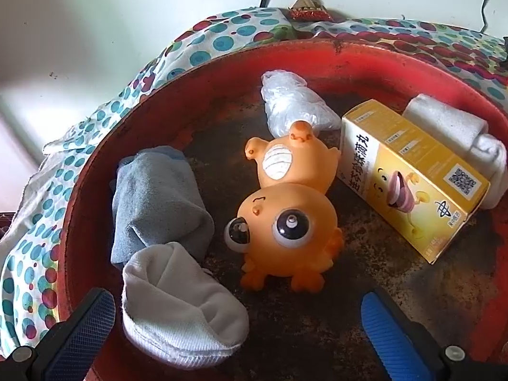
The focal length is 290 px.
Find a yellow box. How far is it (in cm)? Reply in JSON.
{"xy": [418, 184], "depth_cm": 12.2}
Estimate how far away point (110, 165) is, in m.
0.20
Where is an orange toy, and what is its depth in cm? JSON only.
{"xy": [285, 229], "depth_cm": 12.0}
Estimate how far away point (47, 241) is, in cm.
33.6
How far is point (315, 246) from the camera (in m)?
0.12
